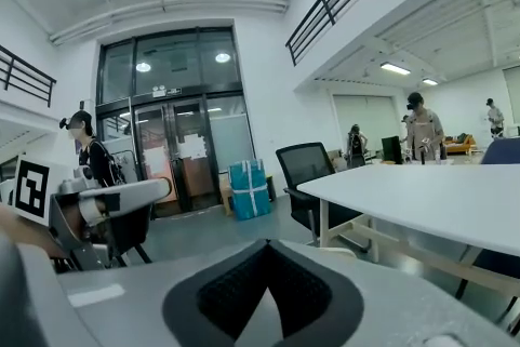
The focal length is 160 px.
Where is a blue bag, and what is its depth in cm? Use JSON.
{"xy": [247, 189], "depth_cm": 242.8}
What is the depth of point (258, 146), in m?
3.483
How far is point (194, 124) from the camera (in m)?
3.362
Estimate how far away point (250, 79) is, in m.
3.428
